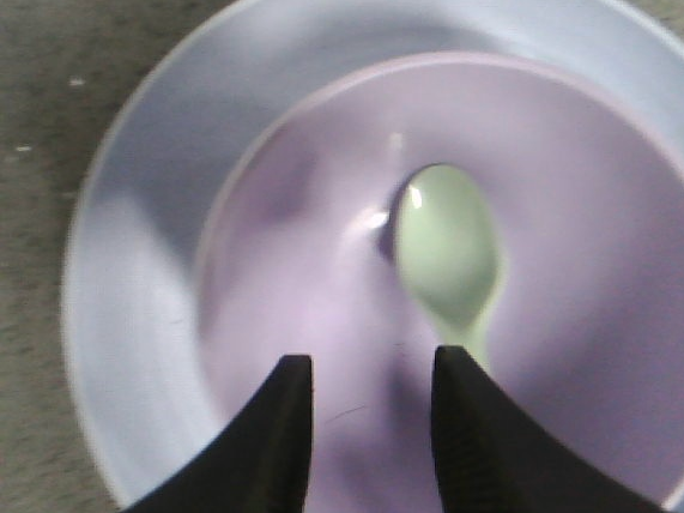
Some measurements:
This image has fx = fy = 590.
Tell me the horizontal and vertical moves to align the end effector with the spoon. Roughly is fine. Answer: Right: 3 centimetres, up: 0 centimetres.
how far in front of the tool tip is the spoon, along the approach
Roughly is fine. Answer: 7 centimetres.
